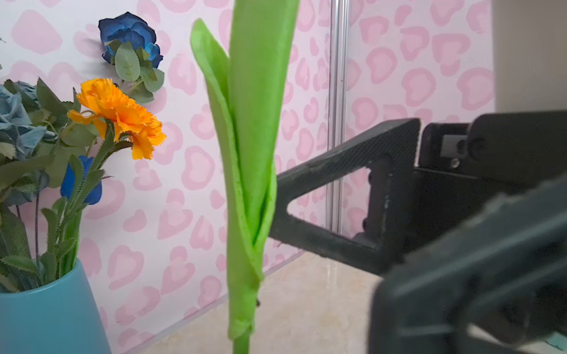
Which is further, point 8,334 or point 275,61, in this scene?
point 8,334

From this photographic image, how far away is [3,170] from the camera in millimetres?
217

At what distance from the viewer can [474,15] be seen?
61.2cm

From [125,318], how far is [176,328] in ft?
0.31

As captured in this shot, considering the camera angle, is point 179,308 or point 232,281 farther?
point 179,308

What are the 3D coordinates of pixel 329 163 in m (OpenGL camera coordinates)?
(0.017, 0.004, -0.118)

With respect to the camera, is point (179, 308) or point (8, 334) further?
point (179, 308)

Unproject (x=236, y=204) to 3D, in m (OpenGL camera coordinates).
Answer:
(-0.012, -0.007, -0.078)

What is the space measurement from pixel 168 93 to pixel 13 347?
0.36 metres

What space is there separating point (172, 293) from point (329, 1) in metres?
0.68

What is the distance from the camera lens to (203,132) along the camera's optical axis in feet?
1.77

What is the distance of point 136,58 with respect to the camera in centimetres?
38.6

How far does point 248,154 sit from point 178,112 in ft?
1.51

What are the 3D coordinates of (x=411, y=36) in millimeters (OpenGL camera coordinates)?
(266, 271, -684)

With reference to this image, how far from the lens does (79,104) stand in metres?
0.32

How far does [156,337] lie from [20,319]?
0.31 metres

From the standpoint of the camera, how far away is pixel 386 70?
2.393ft

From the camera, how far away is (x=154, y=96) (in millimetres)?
471

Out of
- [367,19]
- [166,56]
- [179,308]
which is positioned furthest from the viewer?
[367,19]

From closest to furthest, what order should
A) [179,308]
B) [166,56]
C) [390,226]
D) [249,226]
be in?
[249,226] → [390,226] → [166,56] → [179,308]

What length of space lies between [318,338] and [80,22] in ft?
1.76

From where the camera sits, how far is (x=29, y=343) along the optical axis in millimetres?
231

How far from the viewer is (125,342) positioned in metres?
0.47
